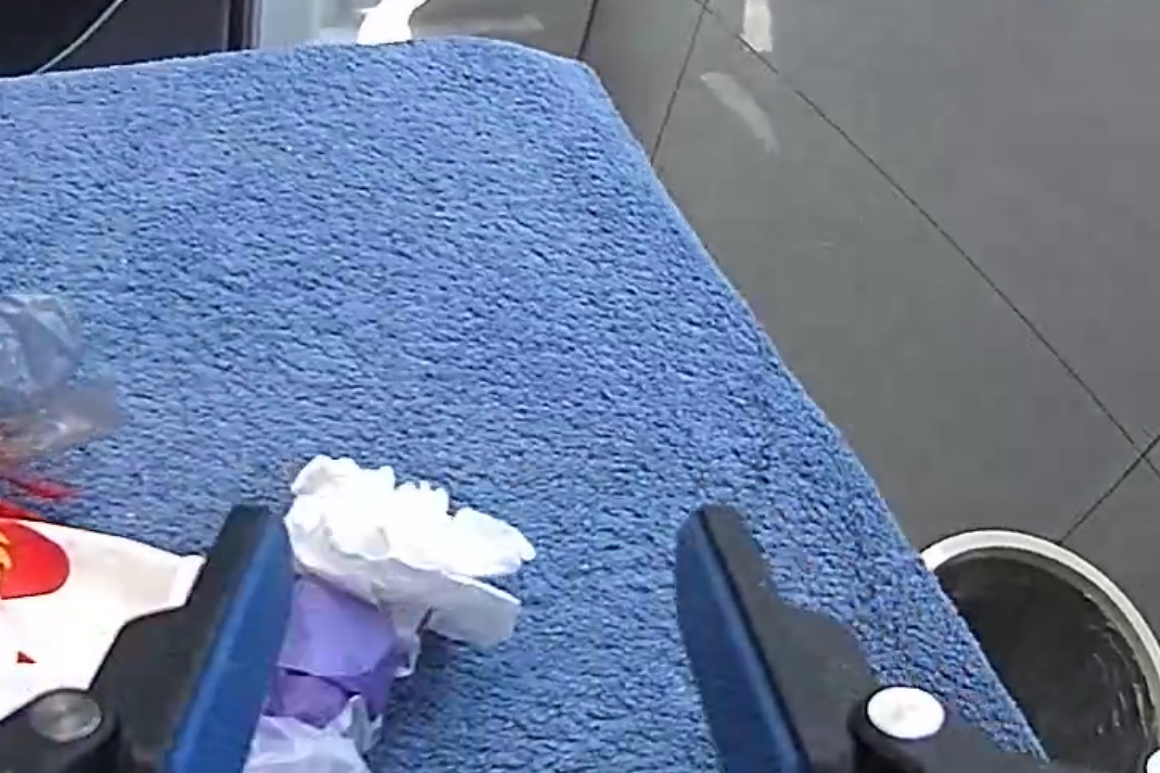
**To put the white tissue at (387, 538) at the image centre by sliding the object itself, should it move left or right?**
right

**To put the white tissue at the image centre by sliding the object itself, should it move left or right?**
right

